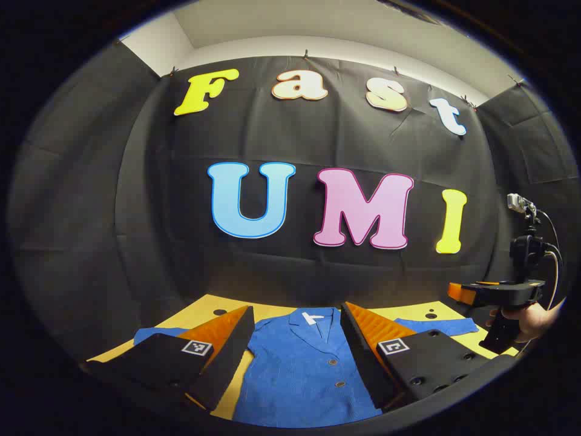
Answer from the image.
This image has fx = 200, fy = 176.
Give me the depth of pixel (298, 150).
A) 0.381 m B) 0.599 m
B
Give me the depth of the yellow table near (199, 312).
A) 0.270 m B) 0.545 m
B
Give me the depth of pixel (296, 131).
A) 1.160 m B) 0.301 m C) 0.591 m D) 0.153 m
C
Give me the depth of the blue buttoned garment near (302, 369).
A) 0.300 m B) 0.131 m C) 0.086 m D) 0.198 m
A
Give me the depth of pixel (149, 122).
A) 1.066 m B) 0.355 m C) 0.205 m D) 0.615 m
D
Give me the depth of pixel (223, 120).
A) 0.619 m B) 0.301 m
A
